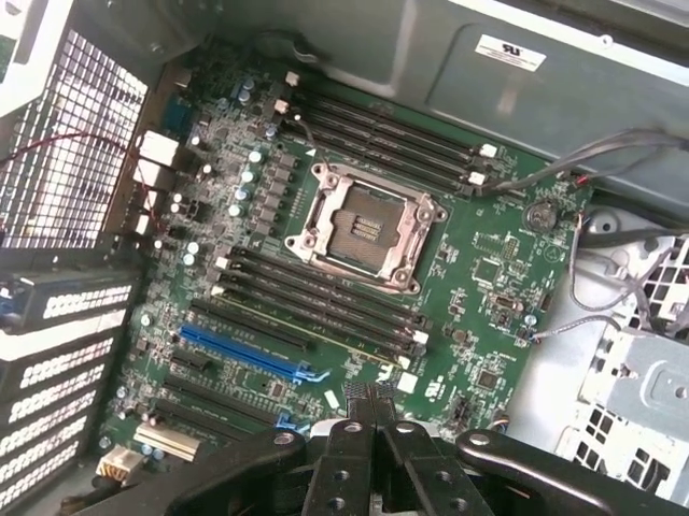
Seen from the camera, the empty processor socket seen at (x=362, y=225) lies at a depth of 0.308 m.
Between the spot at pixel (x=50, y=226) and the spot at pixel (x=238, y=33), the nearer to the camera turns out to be the spot at pixel (x=50, y=226).
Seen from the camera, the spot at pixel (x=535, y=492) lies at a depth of 0.088 m.
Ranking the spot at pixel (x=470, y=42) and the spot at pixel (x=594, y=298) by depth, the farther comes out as the spot at pixel (x=594, y=298).
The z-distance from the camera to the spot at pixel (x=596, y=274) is 0.323 m.
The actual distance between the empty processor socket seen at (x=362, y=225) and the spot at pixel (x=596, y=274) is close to 0.185 m.
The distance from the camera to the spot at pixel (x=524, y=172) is 0.305 m.
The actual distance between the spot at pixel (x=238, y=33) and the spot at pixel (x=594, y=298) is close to 0.326 m.
